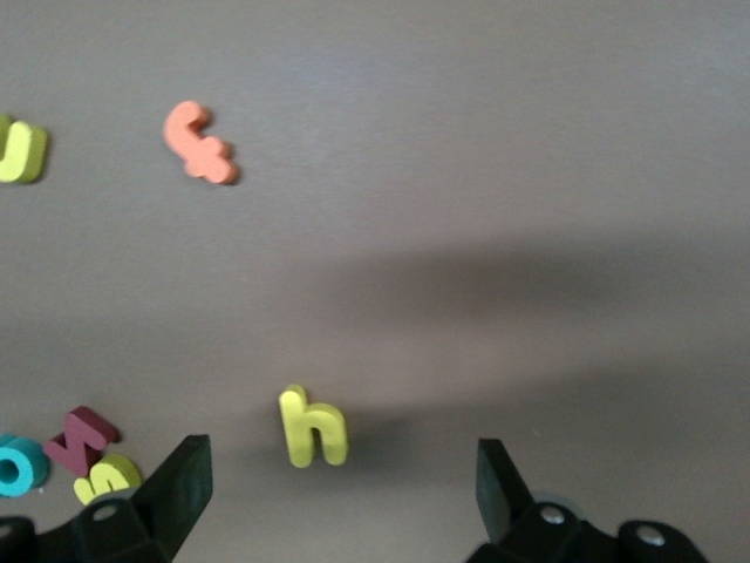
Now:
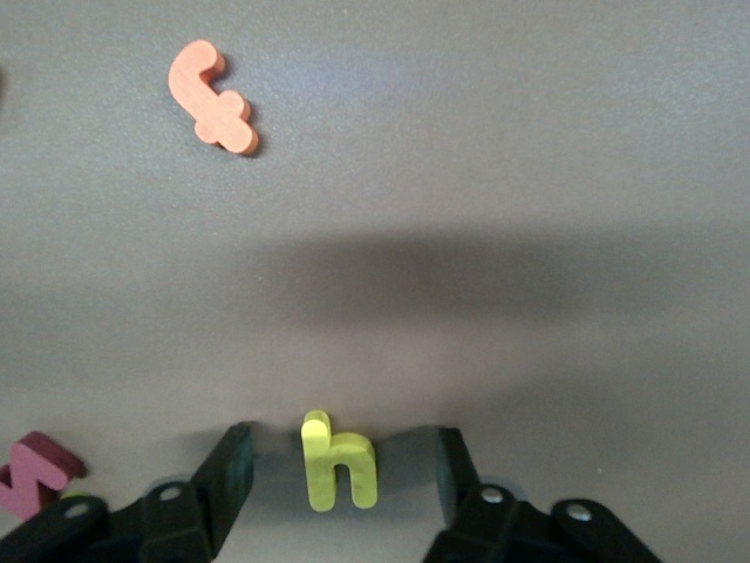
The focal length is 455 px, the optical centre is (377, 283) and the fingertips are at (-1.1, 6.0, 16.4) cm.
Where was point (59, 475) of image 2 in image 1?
[100, 439]
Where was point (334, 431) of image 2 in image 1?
[310, 402]
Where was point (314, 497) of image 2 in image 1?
[294, 455]
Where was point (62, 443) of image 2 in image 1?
[102, 415]
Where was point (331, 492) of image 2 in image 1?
[307, 450]
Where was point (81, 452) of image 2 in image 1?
[116, 422]
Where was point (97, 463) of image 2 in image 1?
[128, 431]
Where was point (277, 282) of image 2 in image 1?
[257, 281]
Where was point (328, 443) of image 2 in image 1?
[302, 410]
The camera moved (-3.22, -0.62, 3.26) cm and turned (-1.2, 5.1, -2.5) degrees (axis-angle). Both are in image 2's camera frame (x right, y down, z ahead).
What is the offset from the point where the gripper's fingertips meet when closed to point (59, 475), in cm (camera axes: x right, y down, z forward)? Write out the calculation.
Match in image 1: (100, 439)
Lens distortion: small
With the camera's turn undone = (100, 439) rotated by (1.2, -5.1, 2.5) degrees = (36, 424)
Parallax in y = 424 - 475 = -51 px
Pixels from centre = 424 - 283 = 141 px
Depth = (focal length * move down - pixels from centre * move ahead) / parallax = (455 * (-0.62) - 141 * 3.26) / (-51) = (-282.1 - 459.66) / (-51) = -741.76 / (-51) = 14.5 cm
Right of the camera: about -10.3 cm
Down from the camera: about 6.2 cm
Offset = (right, down, depth) - fingertips = (-10.3, 6.2, 14.5) - (-1.1, 6.0, 16.4) = (-9.2, 0.2, -1.9) cm
Between the fingers? no
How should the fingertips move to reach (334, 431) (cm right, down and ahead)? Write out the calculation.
Match in image 1: (310, 402)
Lens distortion: small
With the camera's turn undone = (310, 402) rotated by (1.2, -5.1, 2.5) degrees = (263, 390)
Parallax in x = 263 - 334 = -71 px
Pixels from centre = 263 - 377 = -114 px
Depth = (focal length * move right - pixels from centre * move ahead) / parallax = (455 * (-3.22) - (-114) * 3.26) / (-71) = (-1465.1 - (-371.64)) / (-71) = -1093.46 / (-71) = 15.4 cm
Right of the camera = (x - centre x) * depth / focal length = (334 - 377) * 15.4 / 455 = -1.5 cm
Down from the camera = (y - centre y) * depth / focal length = (431 - 283) * 15.4 / 455 = 5.0 cm
Offset = (right, down, depth) - fingertips = (-1.5, 5.0, 15.4) - (-1.1, 6.0, 16.4) = (-0.4, -1.0, -1.0) cm
Between the fingers? maybe
